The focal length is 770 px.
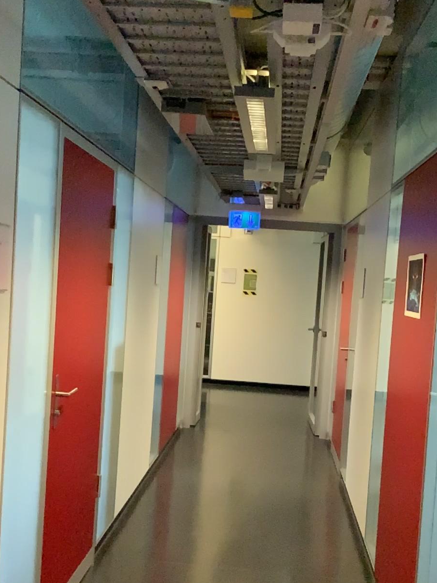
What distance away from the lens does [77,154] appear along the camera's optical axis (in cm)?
327

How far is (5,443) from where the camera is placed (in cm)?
260

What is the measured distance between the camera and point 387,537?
3.41 metres

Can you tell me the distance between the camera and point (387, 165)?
4.74 m

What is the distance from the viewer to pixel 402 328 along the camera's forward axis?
3666 mm

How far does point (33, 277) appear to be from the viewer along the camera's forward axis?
283cm

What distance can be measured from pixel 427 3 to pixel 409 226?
1.29 meters

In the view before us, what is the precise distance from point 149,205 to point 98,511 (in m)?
1.94

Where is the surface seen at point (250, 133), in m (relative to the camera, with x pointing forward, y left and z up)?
(3.77, -0.16, 0.77)

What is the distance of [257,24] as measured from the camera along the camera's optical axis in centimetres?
222

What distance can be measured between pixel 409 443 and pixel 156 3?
7.06 ft

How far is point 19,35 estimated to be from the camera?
2538 mm

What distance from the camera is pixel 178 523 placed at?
4772 mm

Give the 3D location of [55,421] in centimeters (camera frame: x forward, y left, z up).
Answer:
(334, 71, -57)

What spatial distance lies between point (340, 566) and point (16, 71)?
3110mm

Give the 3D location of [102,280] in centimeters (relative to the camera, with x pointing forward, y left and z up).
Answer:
(358, 54, 5)
